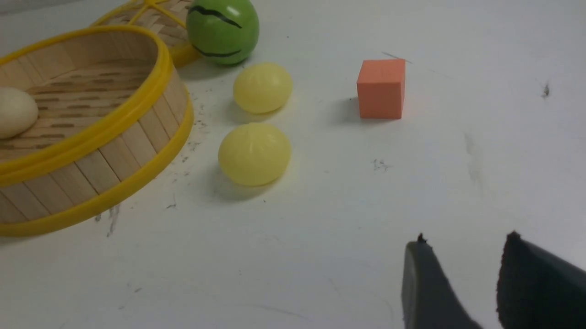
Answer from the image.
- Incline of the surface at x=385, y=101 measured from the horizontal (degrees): 89
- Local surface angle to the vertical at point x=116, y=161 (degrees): 3
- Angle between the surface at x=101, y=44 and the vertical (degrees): 2
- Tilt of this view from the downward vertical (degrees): 48
